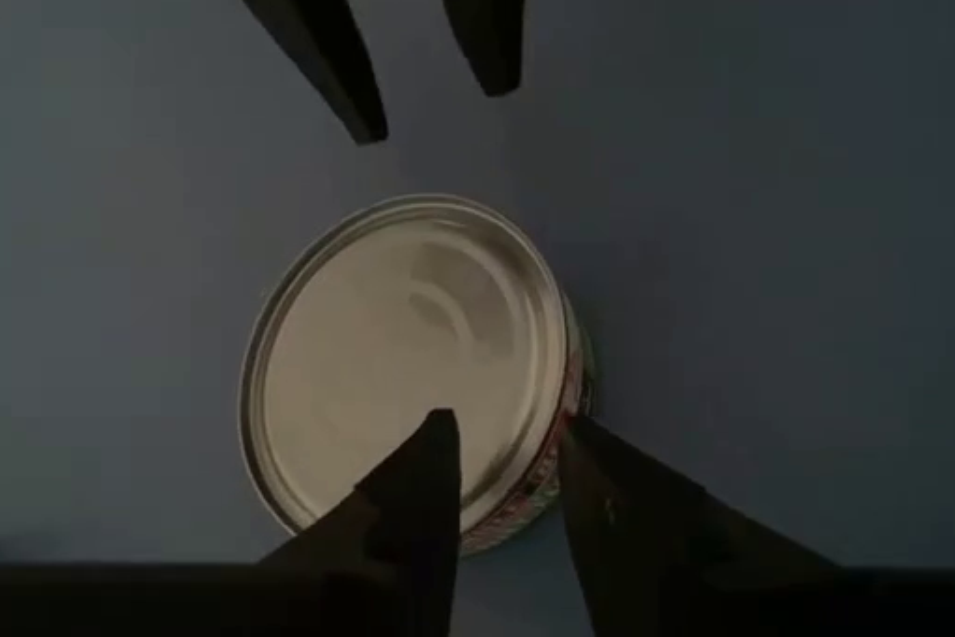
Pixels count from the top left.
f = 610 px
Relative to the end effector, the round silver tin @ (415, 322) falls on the left.
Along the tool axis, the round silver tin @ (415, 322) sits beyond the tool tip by 1.4 in.
